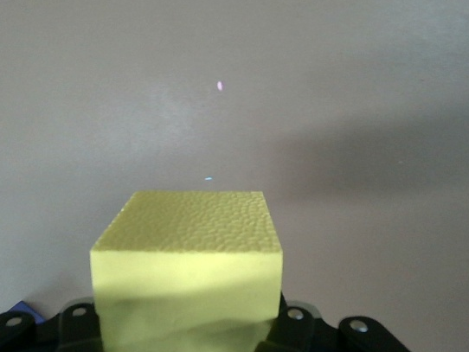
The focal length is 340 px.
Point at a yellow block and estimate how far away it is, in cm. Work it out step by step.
Pixel: (186, 262)
Edge pixels: (93, 279), (280, 279)
Span in the image = 280 - 93 = 187 px
Physical span: about 5.9 cm
Distance = focal length * physical span / span in the image = 340 * 5.9 / 187 = 10.7 cm
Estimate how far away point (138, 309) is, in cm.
10.8
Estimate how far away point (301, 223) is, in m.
0.33
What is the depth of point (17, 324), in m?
0.10
